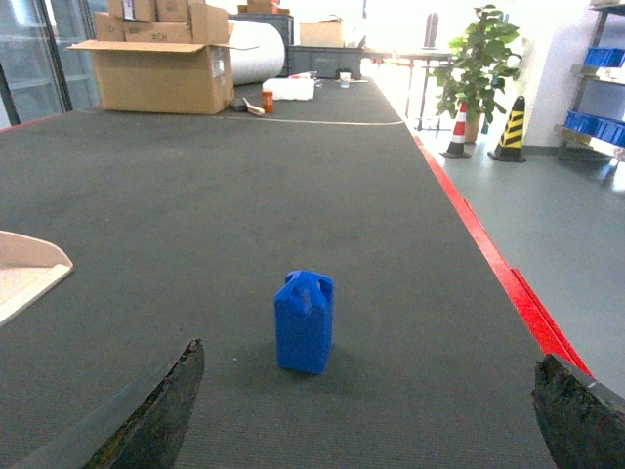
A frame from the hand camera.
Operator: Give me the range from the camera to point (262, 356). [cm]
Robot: About 37.9 cm from the camera.
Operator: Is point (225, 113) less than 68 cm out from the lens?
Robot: No.
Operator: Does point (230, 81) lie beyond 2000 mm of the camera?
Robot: No.
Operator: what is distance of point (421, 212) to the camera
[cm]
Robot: Approximately 72.5 cm.
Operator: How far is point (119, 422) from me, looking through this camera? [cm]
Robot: About 6.8 cm.
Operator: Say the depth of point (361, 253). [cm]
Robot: 57.6 cm from the camera.
